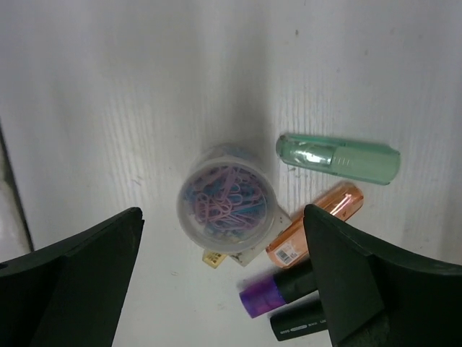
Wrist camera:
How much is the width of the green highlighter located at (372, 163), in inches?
Somewhere near 1.0 inches.
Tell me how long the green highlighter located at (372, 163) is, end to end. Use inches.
Probably 3.4 inches.
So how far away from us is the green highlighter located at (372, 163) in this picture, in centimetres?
That's 19.9 centimetres.
